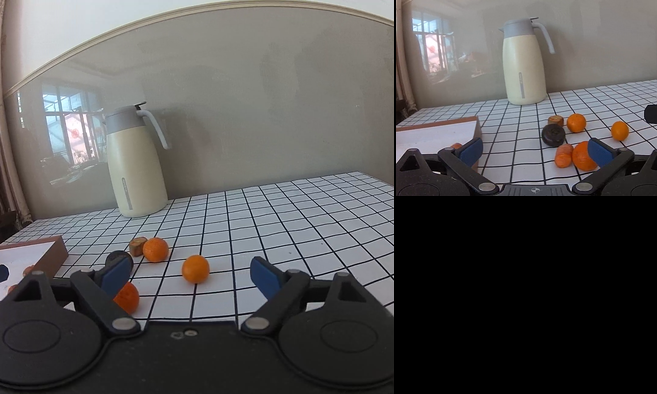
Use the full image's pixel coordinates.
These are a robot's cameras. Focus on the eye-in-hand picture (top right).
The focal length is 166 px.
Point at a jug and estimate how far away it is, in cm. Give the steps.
Pixel: (523, 70)
Endpoints: (524, 18), (533, 104)
Size in pixels = √((533 − 524)² + (104 − 18)²) = 86 px
Physical size ≈ 27.0 cm
Depth = focal length × physical size / size in pixels = 166 × 27.0 / 86 = 52.1 cm
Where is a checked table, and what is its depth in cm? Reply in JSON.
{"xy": [635, 101], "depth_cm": 42.5}
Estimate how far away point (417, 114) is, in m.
0.552
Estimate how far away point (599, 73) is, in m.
0.639
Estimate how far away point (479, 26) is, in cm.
58.3
